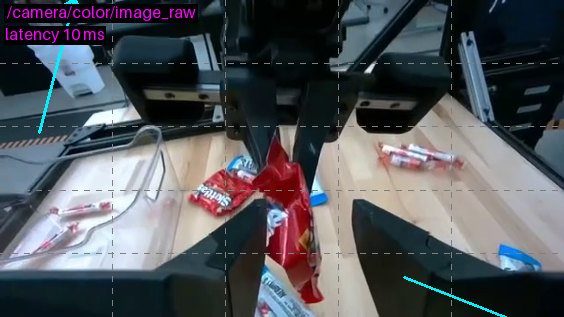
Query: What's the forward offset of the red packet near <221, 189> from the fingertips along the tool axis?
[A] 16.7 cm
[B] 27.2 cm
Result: B
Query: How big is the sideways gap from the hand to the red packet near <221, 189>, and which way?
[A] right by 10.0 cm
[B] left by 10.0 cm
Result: B
